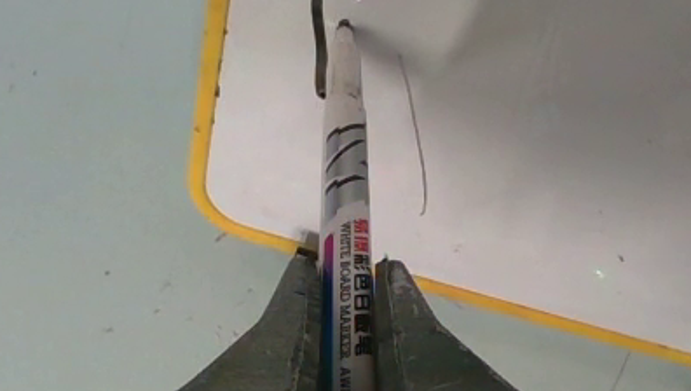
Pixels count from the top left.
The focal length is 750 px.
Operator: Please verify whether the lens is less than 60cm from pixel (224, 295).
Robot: Yep
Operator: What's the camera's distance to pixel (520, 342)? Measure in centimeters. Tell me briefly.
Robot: The depth is 26.8cm.
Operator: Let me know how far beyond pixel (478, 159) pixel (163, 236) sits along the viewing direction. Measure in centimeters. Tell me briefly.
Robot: 6.1cm farther.
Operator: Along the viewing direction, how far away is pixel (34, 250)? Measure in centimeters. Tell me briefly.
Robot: About 26.7cm.
